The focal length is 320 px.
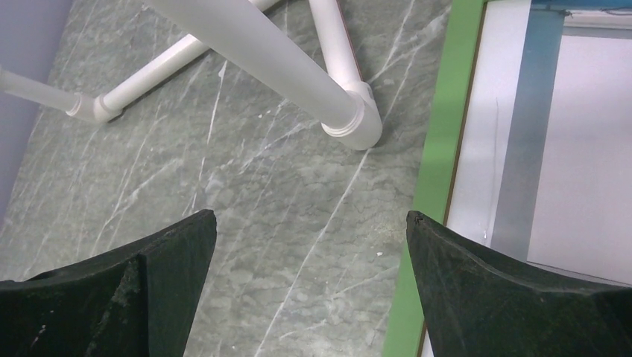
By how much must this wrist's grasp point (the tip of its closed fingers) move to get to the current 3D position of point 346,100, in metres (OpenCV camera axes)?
(0.021, -0.068, 0.058)

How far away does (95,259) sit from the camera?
91mm

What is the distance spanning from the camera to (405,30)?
26.5 cm

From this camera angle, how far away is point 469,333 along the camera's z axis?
0.084 meters

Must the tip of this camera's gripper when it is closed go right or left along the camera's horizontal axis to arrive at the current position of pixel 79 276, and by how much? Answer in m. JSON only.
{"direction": "left", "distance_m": 0.050}

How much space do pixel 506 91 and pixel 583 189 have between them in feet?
0.241

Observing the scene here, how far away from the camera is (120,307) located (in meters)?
0.080

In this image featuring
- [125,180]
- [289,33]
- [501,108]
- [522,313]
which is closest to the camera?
[522,313]

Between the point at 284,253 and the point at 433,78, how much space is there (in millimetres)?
185

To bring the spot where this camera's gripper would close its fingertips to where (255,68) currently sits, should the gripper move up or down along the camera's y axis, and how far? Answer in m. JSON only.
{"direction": "up", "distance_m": 0.072}

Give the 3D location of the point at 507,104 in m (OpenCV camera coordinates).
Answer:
(0.119, -0.047, 0.206)

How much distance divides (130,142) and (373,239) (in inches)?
14.38

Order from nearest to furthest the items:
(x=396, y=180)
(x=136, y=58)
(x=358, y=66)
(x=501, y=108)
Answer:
1. (x=501, y=108)
2. (x=396, y=180)
3. (x=358, y=66)
4. (x=136, y=58)

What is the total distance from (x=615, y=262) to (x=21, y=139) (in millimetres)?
868

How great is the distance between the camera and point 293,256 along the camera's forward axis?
0.270 metres

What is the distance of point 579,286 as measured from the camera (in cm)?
6.5

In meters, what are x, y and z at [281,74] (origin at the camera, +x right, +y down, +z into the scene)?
(-0.021, -0.052, 0.164)

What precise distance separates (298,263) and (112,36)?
52.1cm

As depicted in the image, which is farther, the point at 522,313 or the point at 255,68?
the point at 255,68

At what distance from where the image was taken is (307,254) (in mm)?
264

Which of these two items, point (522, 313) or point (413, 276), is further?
point (413, 276)

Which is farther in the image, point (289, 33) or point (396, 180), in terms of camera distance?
point (289, 33)

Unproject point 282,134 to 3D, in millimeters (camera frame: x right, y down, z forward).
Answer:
(-38, -40, 305)

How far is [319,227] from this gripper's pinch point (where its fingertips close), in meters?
0.117

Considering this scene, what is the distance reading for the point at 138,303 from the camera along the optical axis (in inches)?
3.45

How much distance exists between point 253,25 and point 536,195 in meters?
0.181

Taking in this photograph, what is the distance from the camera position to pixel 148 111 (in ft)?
1.399
